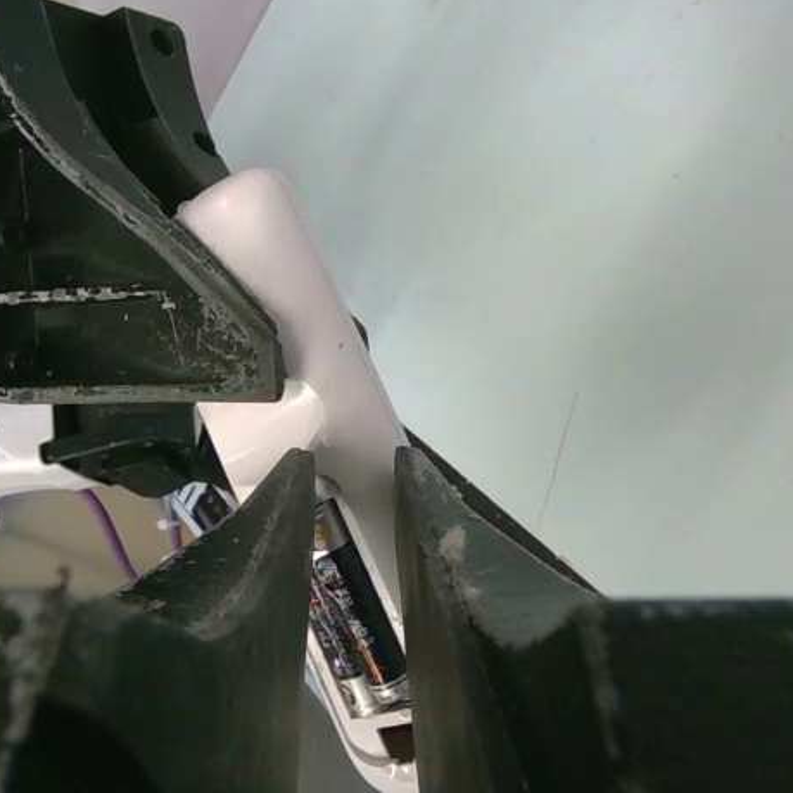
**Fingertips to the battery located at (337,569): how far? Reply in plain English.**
The distance from the fingertips to the battery located at (337,569) is 22 mm.

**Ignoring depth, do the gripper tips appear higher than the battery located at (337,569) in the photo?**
Yes.

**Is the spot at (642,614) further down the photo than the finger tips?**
Yes.

